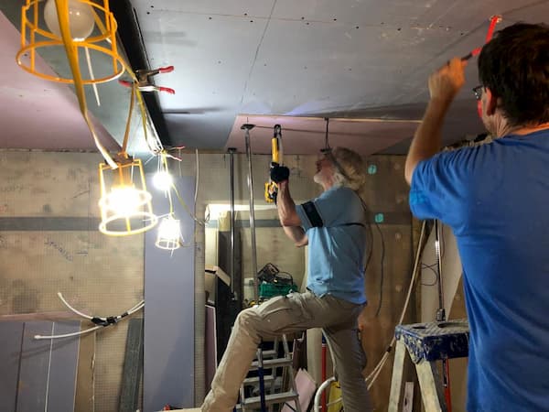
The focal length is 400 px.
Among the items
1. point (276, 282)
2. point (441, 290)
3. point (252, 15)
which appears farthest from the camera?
point (276, 282)

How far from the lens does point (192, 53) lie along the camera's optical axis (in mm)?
1653

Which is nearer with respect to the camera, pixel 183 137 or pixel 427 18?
pixel 427 18

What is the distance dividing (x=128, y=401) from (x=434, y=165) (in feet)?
9.77

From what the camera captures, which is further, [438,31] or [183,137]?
[183,137]

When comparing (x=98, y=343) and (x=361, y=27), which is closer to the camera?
(x=361, y=27)

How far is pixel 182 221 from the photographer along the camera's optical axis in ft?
10.5

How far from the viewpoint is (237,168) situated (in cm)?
338

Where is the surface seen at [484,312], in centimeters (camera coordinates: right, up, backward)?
(45, -23, -85)

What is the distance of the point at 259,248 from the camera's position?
4.93 metres

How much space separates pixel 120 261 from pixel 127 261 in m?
0.06

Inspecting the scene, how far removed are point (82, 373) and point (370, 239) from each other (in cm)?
249

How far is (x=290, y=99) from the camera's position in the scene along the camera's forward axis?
220cm

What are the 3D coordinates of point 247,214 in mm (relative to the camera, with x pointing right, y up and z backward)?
(-304, -98, -4449)

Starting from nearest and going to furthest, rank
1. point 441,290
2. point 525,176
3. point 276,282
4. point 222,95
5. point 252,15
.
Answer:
1. point 525,176
2. point 252,15
3. point 222,95
4. point 441,290
5. point 276,282

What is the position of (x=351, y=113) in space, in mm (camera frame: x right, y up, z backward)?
(480, 571, -2457)

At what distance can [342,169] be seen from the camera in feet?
7.95

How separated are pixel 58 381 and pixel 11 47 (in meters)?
2.40

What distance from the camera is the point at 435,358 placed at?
1158mm

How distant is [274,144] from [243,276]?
263cm

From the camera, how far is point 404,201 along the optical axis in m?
3.61

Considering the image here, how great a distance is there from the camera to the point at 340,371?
7.10ft

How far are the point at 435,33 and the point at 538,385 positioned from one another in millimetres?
1278
